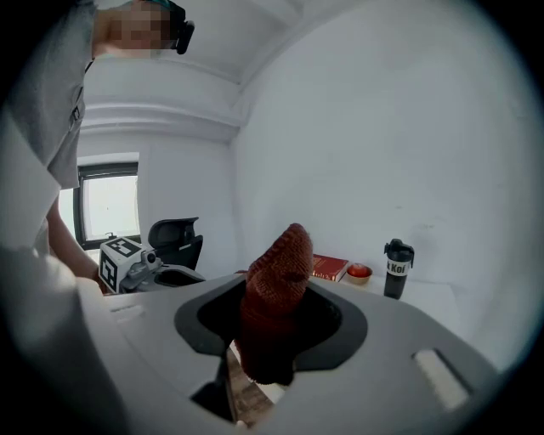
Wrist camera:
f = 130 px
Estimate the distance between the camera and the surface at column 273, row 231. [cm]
That's 103 centimeters.
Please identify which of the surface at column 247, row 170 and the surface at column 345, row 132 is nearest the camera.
It looks like the surface at column 345, row 132 is nearer.
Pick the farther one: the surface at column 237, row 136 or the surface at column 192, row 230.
Looks like the surface at column 237, row 136.
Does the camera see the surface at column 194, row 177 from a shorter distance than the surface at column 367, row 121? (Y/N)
N
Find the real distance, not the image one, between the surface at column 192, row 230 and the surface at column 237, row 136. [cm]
Estimated: 122 centimeters.
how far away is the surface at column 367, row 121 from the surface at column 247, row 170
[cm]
About 107 centimeters, straight-line.
